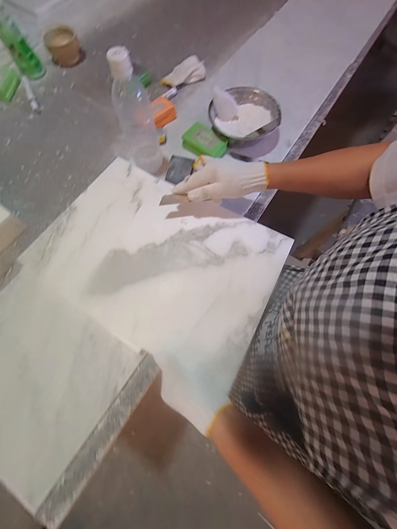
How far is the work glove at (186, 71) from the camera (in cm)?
58.1
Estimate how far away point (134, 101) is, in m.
0.364
